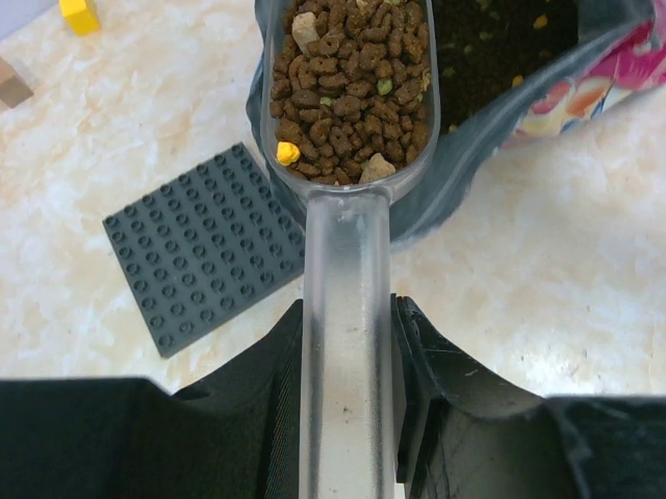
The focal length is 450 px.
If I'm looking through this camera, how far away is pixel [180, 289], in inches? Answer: 12.9
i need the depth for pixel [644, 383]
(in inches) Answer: 10.5
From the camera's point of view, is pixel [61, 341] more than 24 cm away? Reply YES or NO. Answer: YES.
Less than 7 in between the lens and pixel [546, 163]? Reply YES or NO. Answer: NO.
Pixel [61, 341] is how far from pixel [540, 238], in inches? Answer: 13.9
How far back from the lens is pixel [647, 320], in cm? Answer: 28.1
